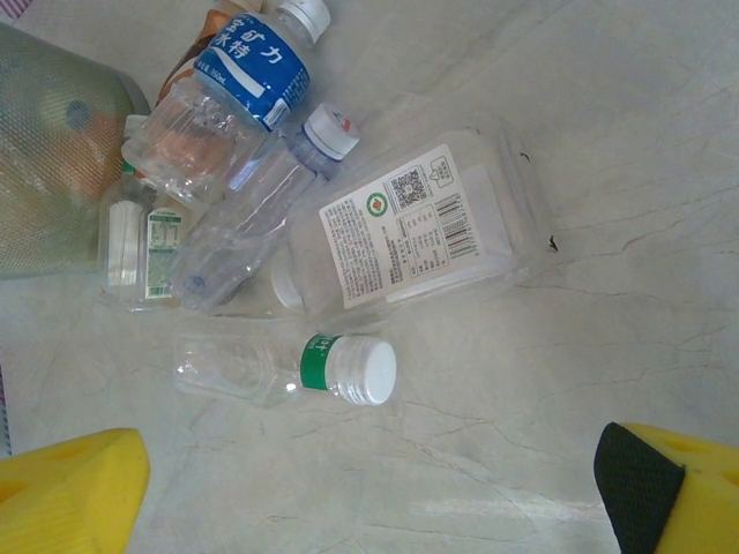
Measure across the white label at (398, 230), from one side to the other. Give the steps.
Actual size ≈ 5.9 cm
Edges: (380, 178), (417, 284)
Size in pixels = √((417 - 380)² + (284 - 178)²) = 112 px
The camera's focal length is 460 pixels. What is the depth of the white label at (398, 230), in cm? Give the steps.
Depth = focal length × actual size / size in pixels = 460 × 5.9 / 112 = 24.2 cm
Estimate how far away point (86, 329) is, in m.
0.512
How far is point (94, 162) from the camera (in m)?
0.378
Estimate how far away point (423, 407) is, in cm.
28.7
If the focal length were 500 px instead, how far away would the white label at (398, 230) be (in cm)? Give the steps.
Depth = focal length × actual size / size in pixels = 500 × 5.9 / 112 = 26.3 cm
